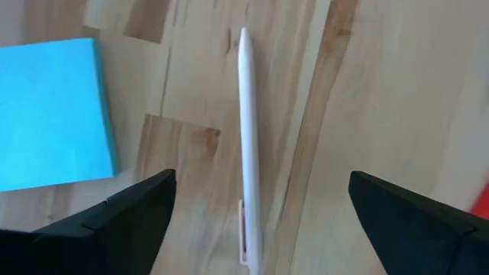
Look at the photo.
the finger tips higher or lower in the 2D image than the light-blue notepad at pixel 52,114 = lower
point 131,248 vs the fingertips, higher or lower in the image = lower
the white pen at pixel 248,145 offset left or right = left by 0.4 inches
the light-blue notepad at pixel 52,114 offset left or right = left by 4.4 inches
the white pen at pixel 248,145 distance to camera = 5.4 inches
